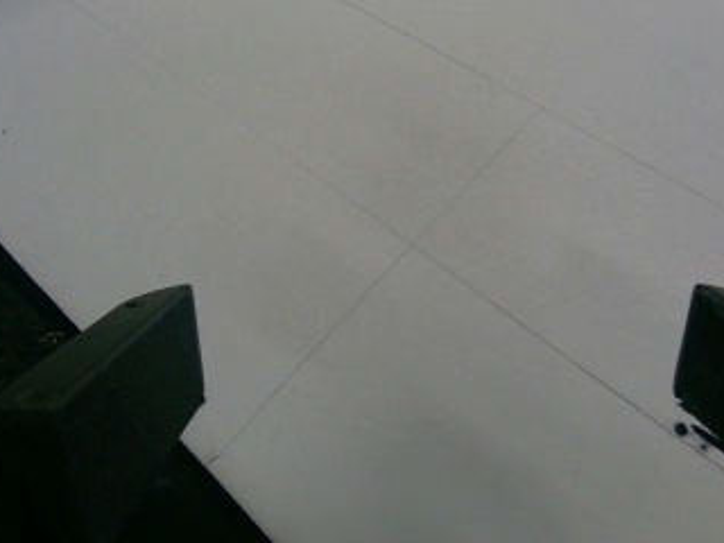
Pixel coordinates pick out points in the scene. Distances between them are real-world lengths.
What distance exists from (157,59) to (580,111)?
0.210 meters

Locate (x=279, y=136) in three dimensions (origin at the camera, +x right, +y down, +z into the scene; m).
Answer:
(-0.037, -0.061, 0.226)

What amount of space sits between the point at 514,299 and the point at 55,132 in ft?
0.737

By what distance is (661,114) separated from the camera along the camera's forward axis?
211mm

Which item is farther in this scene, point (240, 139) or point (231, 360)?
point (240, 139)

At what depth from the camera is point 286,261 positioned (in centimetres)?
19.8

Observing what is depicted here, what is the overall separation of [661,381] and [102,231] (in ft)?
0.737

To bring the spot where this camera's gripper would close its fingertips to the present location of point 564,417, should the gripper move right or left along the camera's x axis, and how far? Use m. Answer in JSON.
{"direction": "right", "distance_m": 0.053}

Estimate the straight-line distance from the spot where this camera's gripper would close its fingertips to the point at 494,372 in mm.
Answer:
73

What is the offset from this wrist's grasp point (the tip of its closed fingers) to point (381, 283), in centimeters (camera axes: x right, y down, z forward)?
(-0.8, -0.2, 7.8)

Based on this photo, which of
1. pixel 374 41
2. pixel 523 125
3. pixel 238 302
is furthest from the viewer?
pixel 374 41

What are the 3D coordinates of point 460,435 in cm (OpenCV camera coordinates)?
(3.3, 5.5, 16.3)

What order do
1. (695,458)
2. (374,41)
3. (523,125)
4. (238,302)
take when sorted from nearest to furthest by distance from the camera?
(695,458) → (238,302) → (523,125) → (374,41)

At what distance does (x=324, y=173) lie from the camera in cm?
21.5

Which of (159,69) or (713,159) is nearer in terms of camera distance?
(713,159)

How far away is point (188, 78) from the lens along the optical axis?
0.249 meters

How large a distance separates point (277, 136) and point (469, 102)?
90mm

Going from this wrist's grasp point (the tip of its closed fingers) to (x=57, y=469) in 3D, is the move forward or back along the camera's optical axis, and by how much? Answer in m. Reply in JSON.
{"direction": "back", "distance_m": 0.051}

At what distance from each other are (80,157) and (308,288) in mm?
130

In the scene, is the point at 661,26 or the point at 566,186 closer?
the point at 566,186

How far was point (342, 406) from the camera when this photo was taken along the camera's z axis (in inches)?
6.75

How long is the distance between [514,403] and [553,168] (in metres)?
0.102

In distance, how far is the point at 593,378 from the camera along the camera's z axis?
0.543ft

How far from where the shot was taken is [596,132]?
21.0 cm

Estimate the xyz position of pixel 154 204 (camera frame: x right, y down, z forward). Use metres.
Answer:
(-0.089, -0.029, 0.217)

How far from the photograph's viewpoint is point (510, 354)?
17.3cm

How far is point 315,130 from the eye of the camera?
226mm
